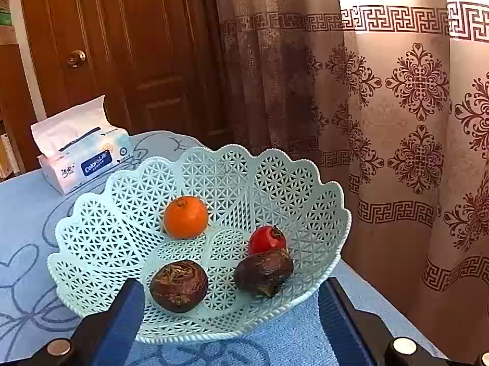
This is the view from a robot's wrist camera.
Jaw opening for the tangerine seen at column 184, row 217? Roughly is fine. about 4 centimetres
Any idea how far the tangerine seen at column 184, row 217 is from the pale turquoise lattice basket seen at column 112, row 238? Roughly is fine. about 7 centimetres
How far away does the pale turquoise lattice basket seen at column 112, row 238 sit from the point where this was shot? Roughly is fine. about 26 centimetres
